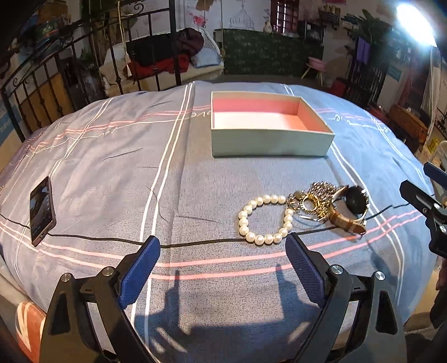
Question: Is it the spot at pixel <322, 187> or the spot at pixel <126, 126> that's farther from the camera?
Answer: The spot at pixel <126, 126> is farther.

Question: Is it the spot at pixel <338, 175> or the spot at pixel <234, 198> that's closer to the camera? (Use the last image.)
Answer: The spot at pixel <234, 198>, I think.

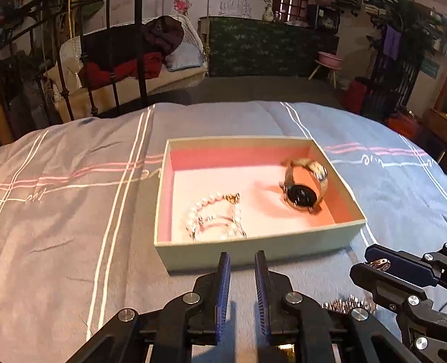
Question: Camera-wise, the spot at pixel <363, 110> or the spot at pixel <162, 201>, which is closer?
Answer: The nearer one is the spot at pixel <162, 201>.

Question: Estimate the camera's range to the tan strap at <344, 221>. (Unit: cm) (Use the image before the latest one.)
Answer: It's about 16 cm away.

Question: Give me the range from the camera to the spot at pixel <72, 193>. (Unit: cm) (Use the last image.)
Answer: Somewhere near 27 cm.

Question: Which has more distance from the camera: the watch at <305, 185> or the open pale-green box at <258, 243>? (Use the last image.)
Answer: The watch is the more distant one.

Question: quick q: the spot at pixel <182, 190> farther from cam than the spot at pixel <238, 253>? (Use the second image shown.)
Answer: Yes.

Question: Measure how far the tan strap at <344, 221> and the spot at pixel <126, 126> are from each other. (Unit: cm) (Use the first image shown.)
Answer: My estimate is 46 cm.

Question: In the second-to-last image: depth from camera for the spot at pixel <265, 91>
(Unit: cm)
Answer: It's 44 cm away.

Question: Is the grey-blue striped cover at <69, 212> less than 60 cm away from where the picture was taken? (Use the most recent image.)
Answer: Yes.

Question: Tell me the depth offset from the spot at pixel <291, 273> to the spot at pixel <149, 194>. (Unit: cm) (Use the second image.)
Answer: I'd say 8 cm.

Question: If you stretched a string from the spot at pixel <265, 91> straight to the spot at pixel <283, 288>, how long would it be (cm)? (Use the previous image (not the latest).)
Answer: Best guess: 49 cm.

